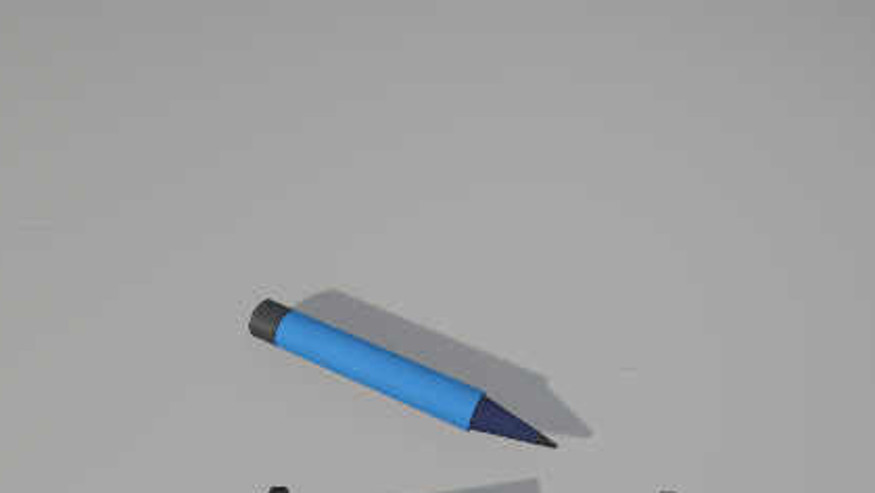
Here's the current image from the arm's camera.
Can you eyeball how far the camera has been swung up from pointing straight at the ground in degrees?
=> 38°
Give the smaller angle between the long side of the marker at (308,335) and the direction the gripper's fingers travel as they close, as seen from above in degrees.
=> 24°
